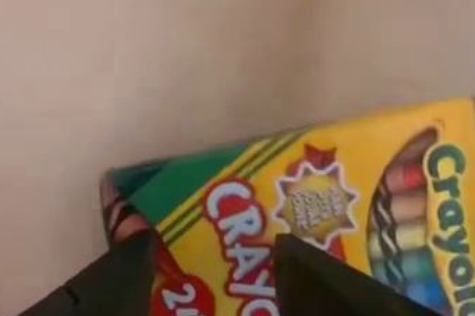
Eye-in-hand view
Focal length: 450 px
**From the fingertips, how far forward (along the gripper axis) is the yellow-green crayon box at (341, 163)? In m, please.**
About 0.009 m.

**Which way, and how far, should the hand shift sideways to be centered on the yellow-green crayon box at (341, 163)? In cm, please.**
Just about 2.9 cm to the right.

